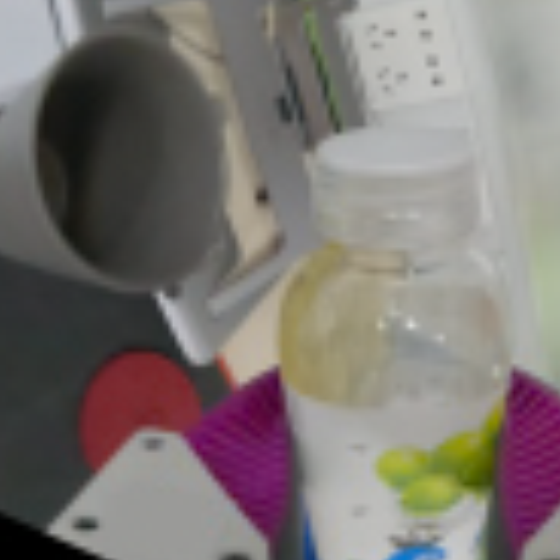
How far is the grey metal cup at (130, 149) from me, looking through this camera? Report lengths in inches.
8.3
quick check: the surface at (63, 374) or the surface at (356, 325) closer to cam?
surface at (356, 325)
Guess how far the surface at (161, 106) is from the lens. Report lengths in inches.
7.5
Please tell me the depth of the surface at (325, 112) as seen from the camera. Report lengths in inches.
13.3
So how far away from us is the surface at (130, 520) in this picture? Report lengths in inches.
3.3
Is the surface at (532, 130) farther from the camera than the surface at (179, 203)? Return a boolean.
true
